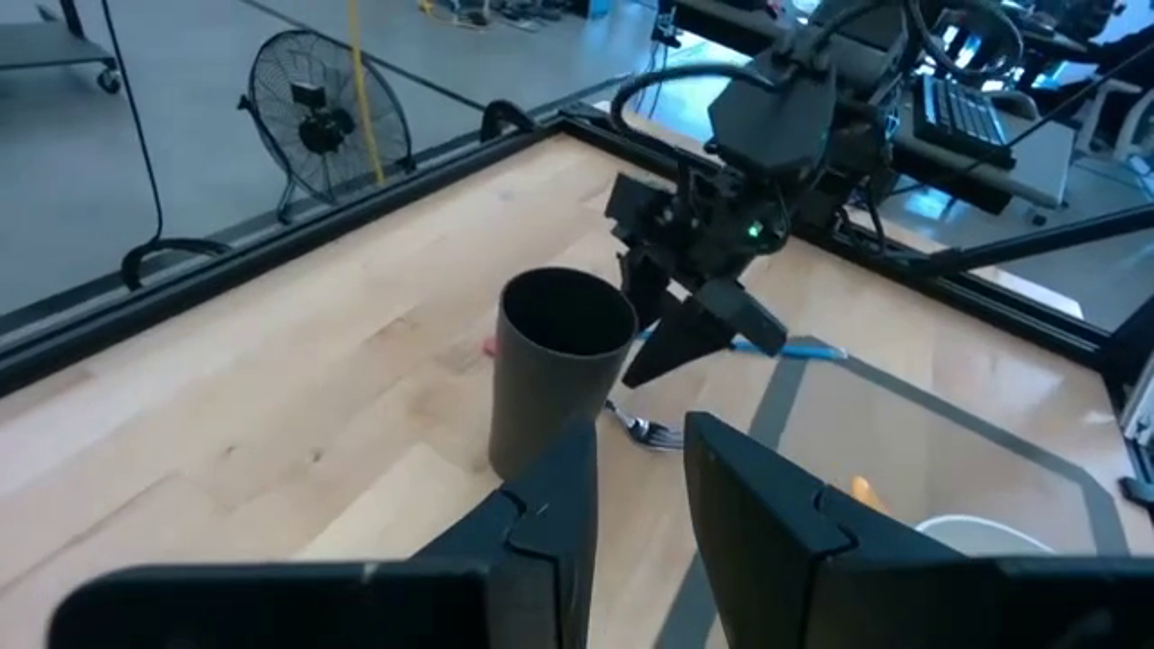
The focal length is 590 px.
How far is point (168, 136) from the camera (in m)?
2.230
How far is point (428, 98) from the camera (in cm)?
304.7
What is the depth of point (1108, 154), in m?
3.683
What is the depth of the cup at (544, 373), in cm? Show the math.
Physical size ≈ 6.4 cm
Edges: (495, 368), (613, 381)
Size in the image = √((613 − 495)² + (381 − 368)²) = 119 px
Depth = focal length × physical size ÷ size in the image = 590 × 6.4 ÷ 119 = 31.7 cm
